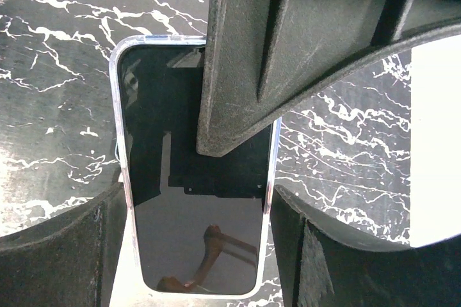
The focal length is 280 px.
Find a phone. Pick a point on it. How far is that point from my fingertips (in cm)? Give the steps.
Where the fingertips would meet: at (200, 189), depth ≈ 14.9 cm
Phone: at (200, 208), depth ≈ 14.0 cm
Forward = object depth − fingertip depth = 14.0 − 14.9 = -0.9 cm
Right of the fingertips ≈ 0.0 cm
Down from the fingertips ≈ 0.8 cm
Total distance = √(forward² + right² + down²) = √((-0.9)² + 0.0² + 0.8²) = 1.2 cm
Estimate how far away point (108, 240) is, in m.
0.110
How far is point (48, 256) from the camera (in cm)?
7.1
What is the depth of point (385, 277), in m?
0.053
